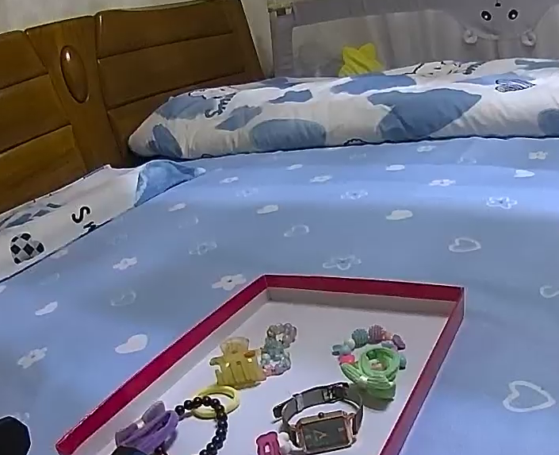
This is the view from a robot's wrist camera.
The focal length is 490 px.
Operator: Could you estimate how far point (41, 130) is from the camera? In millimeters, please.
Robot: 1321 millimeters
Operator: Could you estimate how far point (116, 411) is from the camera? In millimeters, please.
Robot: 341 millimeters
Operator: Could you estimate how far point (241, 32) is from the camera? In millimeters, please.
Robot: 1980 millimeters
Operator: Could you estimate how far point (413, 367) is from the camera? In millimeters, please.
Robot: 347 millimeters
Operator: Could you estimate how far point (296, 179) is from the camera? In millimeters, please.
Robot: 972 millimeters
